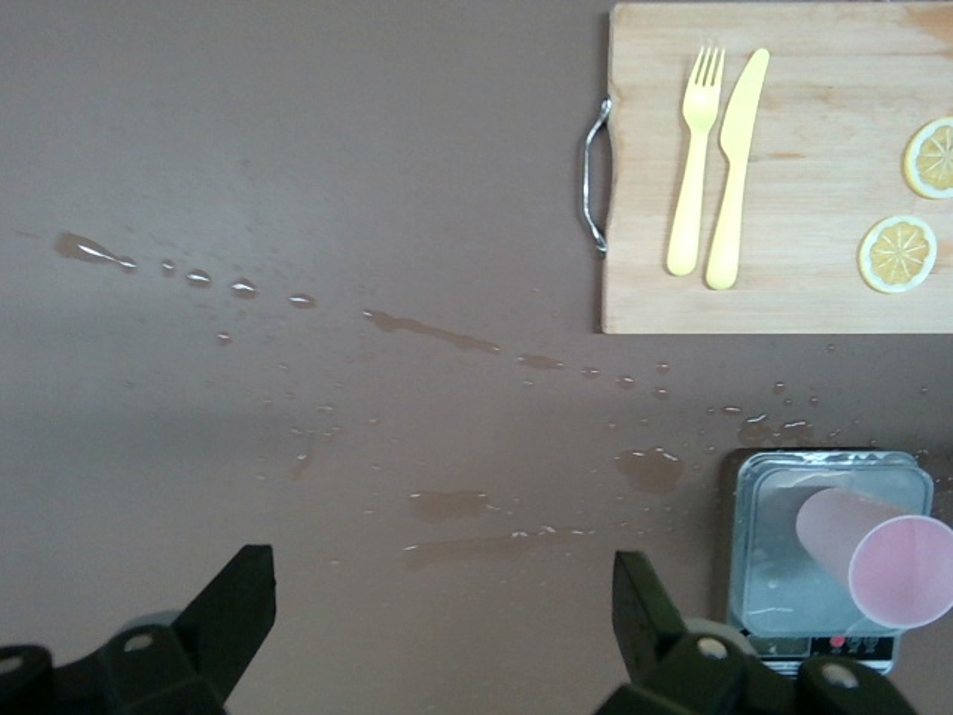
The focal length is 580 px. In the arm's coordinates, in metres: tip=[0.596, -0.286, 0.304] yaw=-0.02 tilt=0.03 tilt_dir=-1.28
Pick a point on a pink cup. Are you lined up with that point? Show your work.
Pink cup: pixel (888, 554)
Going straight down, the gripper lands at: (464, 394)
Error right in the picture ~ 0.273 m
Error up in the picture ~ -0.092 m
Picture right, in the arm's axes = (cos(yaw), sin(yaw)) = (cos(-0.02), sin(-0.02)) = (1.000, -0.020)
Picture up, in the arm's axes = (-sin(yaw), cos(yaw)) = (0.020, 1.000)
Move = error right * picture right + error up * picture up = 0.273 * (1.000, -0.020) + (-0.092) * (0.020, 1.000) = (0.271, -0.097) m
Target = tip + move = (0.596, -0.286) + (0.271, -0.097) = (0.867, -0.383) m
Length of the move = sqrt(0.271**2 + (-0.097)**2) = 0.288 m
Lined up (within 0.02 m)? 0.288 >= 0.02, so no
